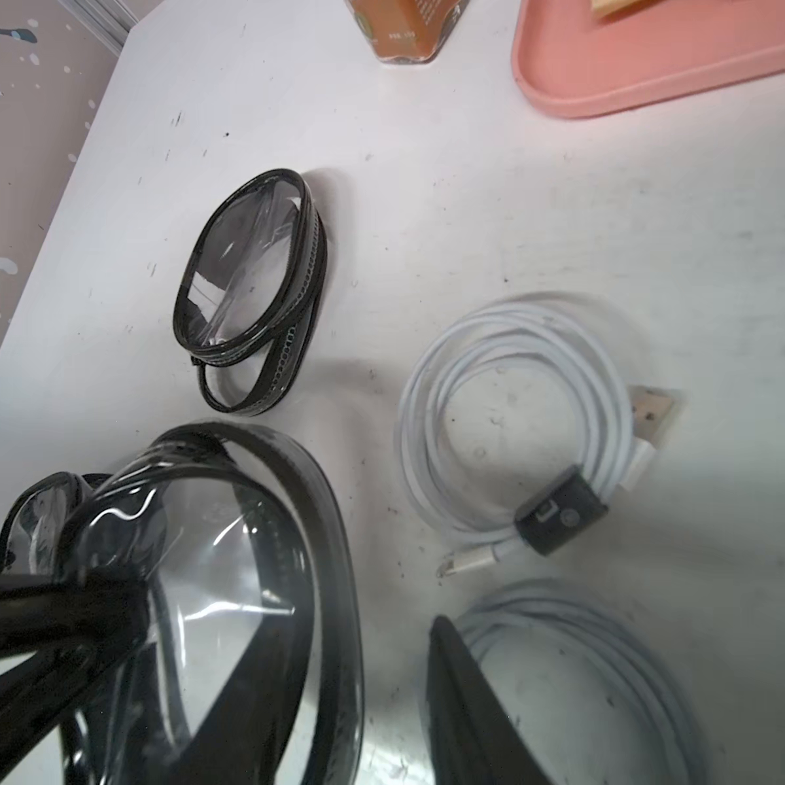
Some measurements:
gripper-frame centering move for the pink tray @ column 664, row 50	0.107 m to the right and 0.118 m up
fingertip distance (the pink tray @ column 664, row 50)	0.202 m
